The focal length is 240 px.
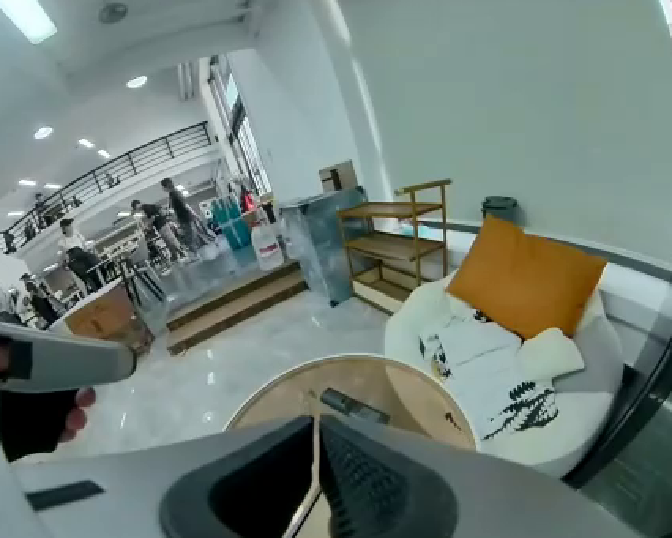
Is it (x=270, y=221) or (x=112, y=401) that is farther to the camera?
(x=270, y=221)

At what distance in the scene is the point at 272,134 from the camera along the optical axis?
9.067 feet

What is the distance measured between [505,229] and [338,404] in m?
0.94

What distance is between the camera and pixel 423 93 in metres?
1.21

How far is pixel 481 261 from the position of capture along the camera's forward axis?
0.93 m

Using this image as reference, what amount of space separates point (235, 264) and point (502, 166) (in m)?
2.85

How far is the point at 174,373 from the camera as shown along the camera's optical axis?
58.63 inches

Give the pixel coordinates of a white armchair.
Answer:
(548, 445)

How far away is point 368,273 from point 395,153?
0.91 metres

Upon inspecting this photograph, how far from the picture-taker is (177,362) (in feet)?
5.27

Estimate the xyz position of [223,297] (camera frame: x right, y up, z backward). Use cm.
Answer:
(-109.3, -25.9, -214.2)

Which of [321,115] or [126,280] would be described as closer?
[321,115]

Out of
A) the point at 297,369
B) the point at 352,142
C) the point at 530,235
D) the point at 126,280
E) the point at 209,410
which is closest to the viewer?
the point at 297,369

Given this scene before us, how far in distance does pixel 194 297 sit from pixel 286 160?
189.9 cm

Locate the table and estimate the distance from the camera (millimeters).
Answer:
(410,381), 551 millimeters

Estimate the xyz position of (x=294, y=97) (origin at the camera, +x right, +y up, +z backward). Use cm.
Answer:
(-36.5, 161.0, -197.6)

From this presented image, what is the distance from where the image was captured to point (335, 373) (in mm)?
655

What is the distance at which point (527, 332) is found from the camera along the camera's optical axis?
2.323 feet

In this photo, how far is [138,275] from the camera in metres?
2.17
